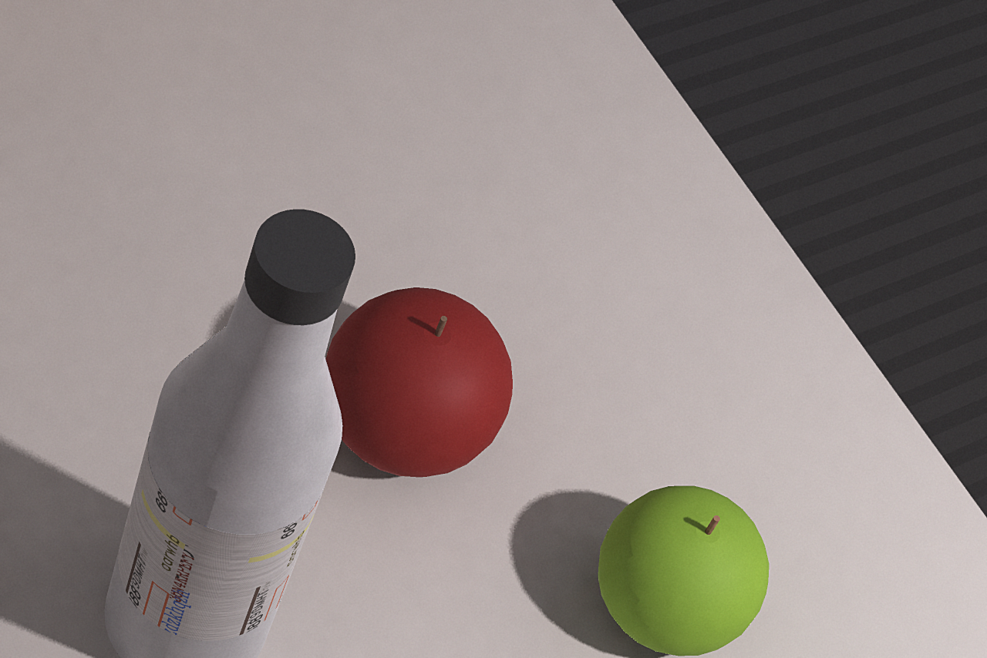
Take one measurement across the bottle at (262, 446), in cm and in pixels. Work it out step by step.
Real span ~ 5.8 cm
Edges: (154, 417), (331, 465)
Apparent span = sqrt((331 - 154)**2 + (465 - 417)**2) = 183 px
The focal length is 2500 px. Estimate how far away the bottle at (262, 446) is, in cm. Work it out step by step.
Depth = focal length * real span / apparent span = 2500 * 5.8 / 183 = 79.2 cm
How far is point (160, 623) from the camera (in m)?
0.861
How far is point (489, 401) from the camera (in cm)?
93.3
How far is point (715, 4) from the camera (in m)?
2.310
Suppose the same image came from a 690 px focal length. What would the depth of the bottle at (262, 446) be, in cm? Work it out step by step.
Depth = focal length * real span / apparent span = 690 * 5.8 / 183 = 21.9 cm
